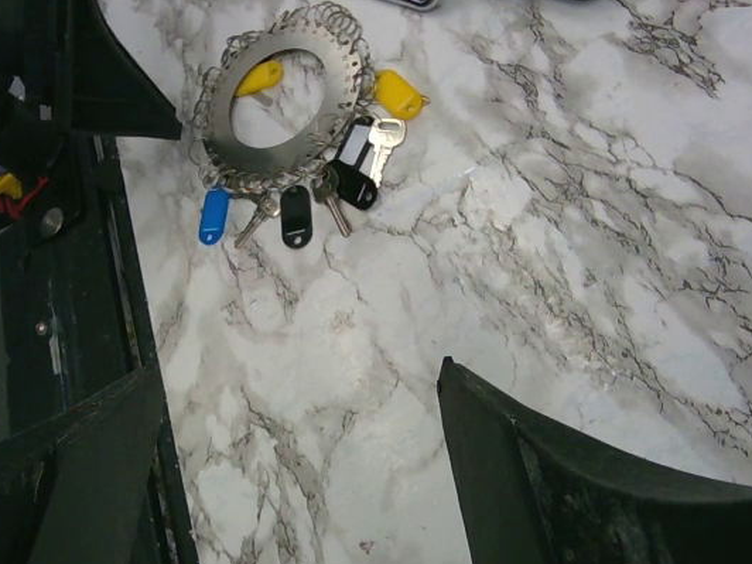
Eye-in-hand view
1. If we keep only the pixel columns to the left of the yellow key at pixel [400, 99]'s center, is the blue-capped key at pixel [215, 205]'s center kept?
Yes
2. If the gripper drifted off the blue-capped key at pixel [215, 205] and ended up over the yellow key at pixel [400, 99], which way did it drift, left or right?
Right
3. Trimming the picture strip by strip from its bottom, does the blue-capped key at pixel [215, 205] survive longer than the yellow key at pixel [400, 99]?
No
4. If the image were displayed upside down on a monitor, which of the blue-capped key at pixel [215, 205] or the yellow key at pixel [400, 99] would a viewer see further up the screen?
The blue-capped key
